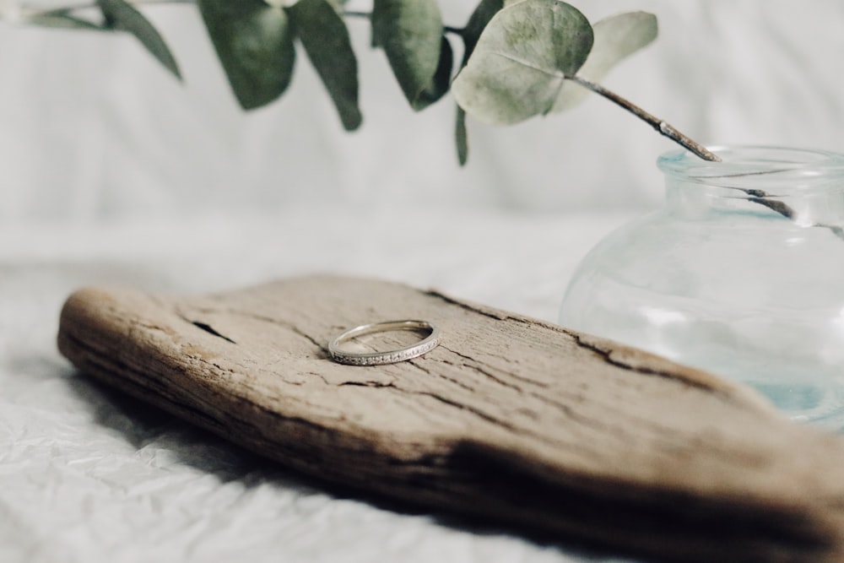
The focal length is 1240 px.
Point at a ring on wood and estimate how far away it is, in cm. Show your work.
Pixel: (387, 354)
Edge pixels: (328, 352), (439, 335)
Span in the image = sqrt((439 - 328)^2 + (352 - 335)^2) = 112 px
Actual span ≈ 2.1 cm
Distance = focal length * actual span / span in the image = 1240 * 2.1 / 112 = 23.2 cm
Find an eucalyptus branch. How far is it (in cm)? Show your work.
Pixel: (648, 118)
Edge pixels: (567, 76), (719, 160)
Span in the image = sqrt((719 - 567)^2 + (160 - 76)^2) = 174 px
Actual span ≈ 3.3 cm
Distance = focal length * actual span / span in the image = 1240 * 3.3 / 174 = 23.5 cm
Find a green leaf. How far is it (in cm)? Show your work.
Pixel: (609, 51)
Edge pixels: (552, 110), (646, 13)
Span in the image = sqrt((646 - 552)^2 + (110 - 13)^2) = 135 px
Actual span ≈ 2.8 cm
Distance = focal length * actual span / span in the image = 1240 * 2.8 / 135 = 25.7 cm
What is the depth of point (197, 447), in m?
0.235
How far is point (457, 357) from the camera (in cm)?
23.1
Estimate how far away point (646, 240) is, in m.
0.241
